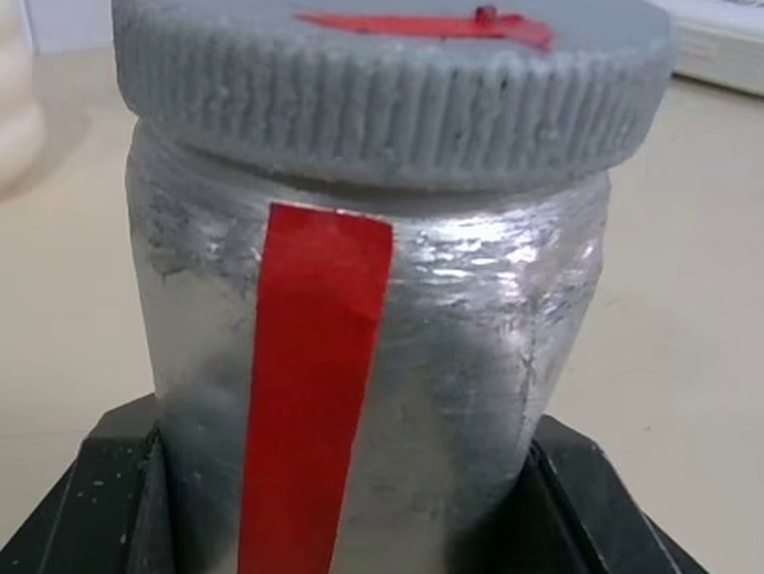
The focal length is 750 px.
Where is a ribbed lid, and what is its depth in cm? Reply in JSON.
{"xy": [225, 67], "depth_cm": 5.6}
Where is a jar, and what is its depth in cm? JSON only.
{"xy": [368, 208], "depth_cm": 5.7}
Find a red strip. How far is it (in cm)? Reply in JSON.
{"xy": [325, 263], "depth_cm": 5.9}
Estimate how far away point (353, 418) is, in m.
0.063
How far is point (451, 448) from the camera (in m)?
0.066
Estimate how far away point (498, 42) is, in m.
0.056
